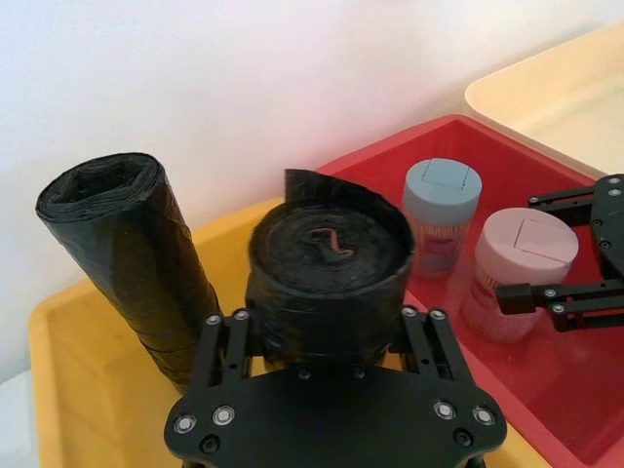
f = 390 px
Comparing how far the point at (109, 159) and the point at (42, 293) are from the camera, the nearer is the point at (109, 159).
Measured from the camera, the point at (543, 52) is 40.4 cm away.
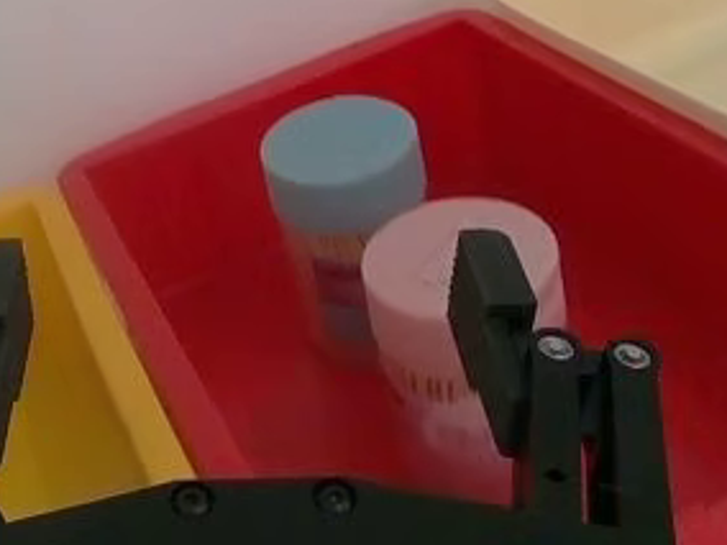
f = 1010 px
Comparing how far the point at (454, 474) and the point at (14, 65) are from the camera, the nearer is the point at (454, 474).
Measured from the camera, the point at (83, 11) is 36.4 cm away.
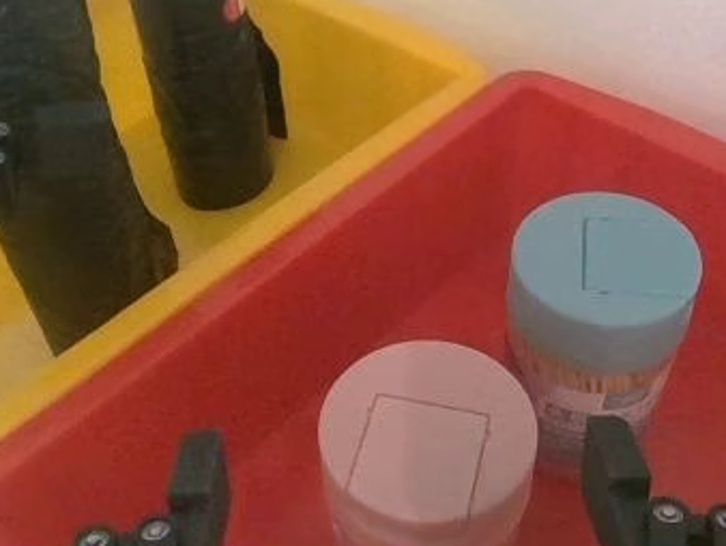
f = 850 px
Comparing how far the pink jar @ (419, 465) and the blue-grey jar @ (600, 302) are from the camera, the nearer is the pink jar.
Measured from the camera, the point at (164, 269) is 30.6 cm away.
